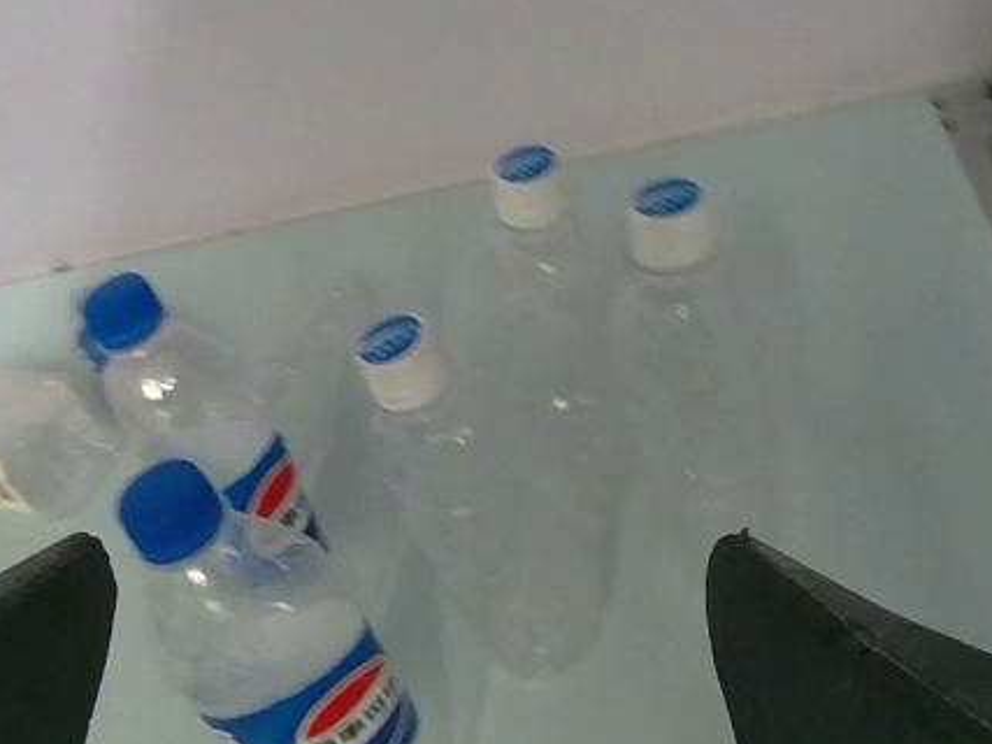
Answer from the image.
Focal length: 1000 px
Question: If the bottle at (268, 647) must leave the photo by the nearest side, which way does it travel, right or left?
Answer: left

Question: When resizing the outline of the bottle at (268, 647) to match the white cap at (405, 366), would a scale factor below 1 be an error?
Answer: no

